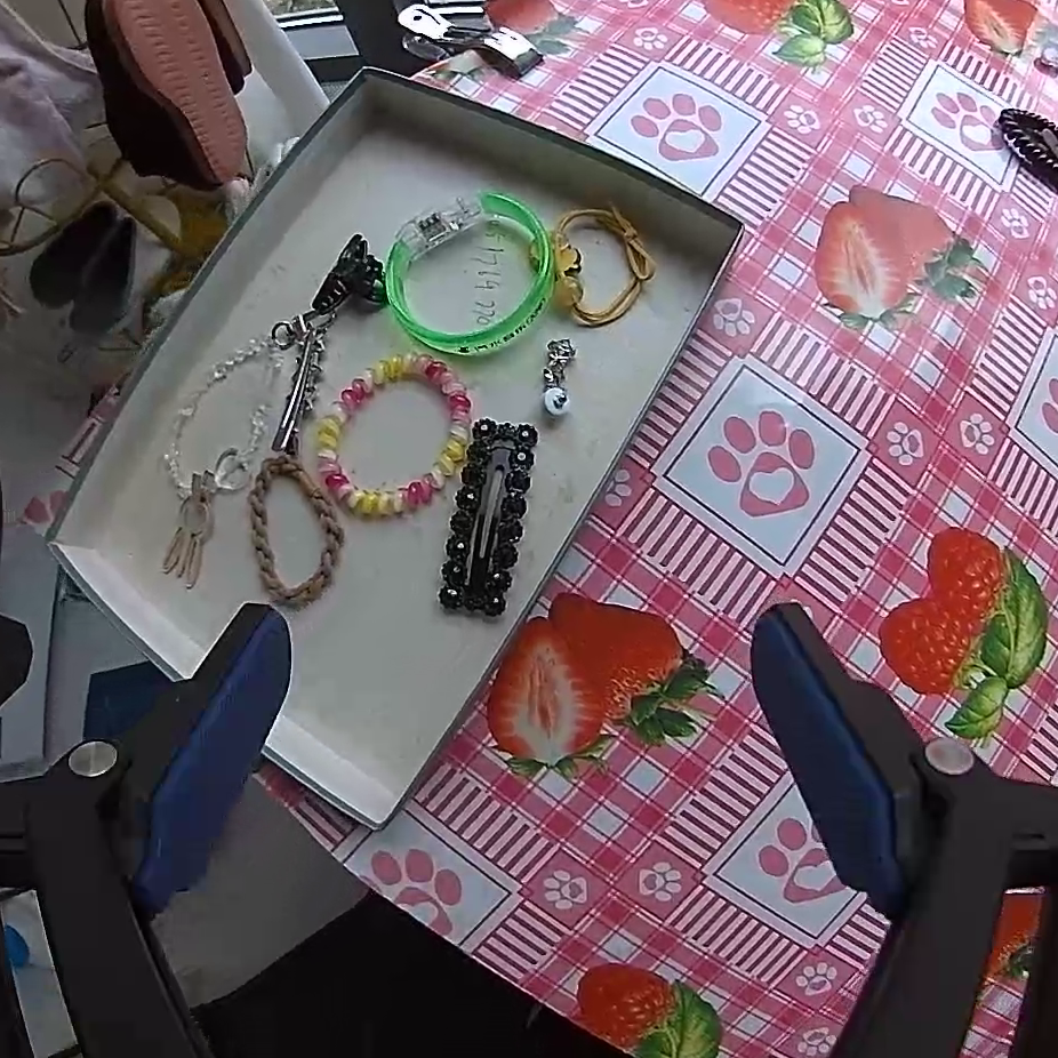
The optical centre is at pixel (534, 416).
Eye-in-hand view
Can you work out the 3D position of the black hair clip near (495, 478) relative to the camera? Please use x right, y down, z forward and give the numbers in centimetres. (-1.0, 2.0, 29.4)
